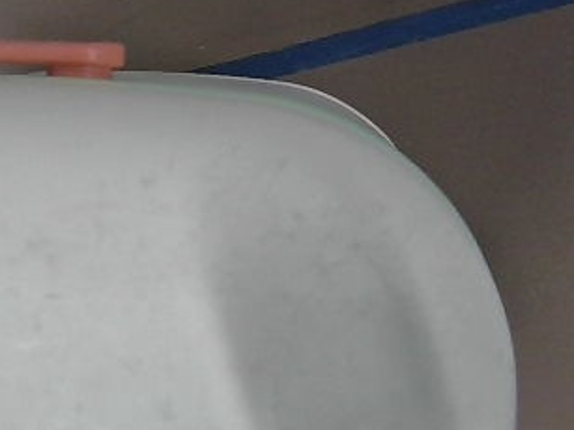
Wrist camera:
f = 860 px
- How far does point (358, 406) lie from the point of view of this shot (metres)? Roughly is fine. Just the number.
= 0.16
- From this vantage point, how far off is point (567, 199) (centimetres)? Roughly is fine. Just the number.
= 33
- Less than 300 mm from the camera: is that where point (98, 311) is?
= yep
